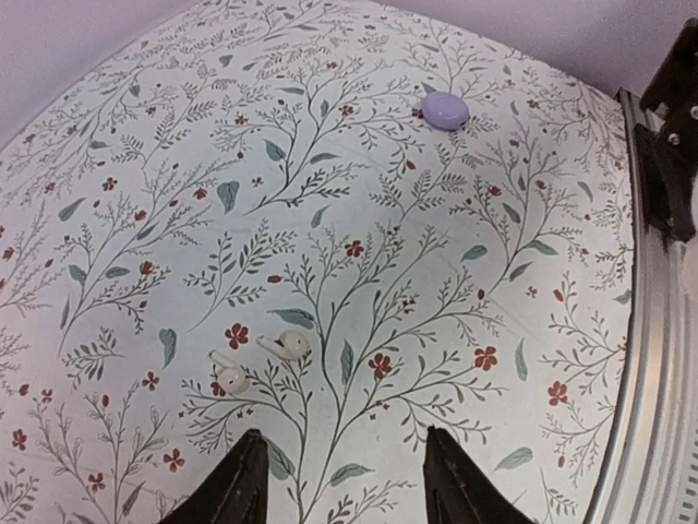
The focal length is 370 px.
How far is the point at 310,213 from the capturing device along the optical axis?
28.8 cm

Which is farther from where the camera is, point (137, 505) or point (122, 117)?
point (122, 117)

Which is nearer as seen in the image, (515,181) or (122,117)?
(515,181)

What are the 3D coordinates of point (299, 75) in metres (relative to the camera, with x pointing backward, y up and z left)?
(-0.385, 0.204, 0.052)

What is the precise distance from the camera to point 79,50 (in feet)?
1.267

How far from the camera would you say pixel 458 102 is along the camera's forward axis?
34.6cm

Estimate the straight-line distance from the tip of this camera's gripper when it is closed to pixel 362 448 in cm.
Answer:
12.8

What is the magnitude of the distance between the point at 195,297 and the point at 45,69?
0.434m

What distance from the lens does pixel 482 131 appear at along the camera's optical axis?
354 mm

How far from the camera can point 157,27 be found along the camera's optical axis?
46.2cm

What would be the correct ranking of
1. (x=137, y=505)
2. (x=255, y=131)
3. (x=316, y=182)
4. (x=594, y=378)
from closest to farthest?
(x=137, y=505) < (x=594, y=378) < (x=316, y=182) < (x=255, y=131)

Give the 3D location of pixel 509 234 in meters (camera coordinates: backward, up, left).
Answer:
(-0.290, 0.019, -0.137)

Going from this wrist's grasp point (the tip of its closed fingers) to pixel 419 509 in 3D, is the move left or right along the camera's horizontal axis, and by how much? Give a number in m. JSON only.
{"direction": "right", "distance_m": 0.044}

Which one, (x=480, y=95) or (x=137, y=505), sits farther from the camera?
(x=480, y=95)

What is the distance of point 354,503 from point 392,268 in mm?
162

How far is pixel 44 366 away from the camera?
0.209 meters

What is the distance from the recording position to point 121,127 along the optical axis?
0.336 m

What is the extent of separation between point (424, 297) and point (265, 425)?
0.137m

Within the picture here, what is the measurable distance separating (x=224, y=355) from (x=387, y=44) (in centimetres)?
42.4

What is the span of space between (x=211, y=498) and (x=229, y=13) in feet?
2.032

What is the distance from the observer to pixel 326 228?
28.2 centimetres

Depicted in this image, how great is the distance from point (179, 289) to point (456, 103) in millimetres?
308

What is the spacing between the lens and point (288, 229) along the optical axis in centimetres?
28.0

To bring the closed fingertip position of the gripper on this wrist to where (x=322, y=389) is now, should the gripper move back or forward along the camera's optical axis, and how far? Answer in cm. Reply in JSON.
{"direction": "forward", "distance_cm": 12.8}

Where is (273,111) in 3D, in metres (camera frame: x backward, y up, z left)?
(-0.350, 0.145, 0.073)

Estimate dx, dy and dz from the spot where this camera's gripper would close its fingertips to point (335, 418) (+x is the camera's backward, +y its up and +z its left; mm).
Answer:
(-120, -47, 7)

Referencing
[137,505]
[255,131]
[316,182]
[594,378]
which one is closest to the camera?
[137,505]
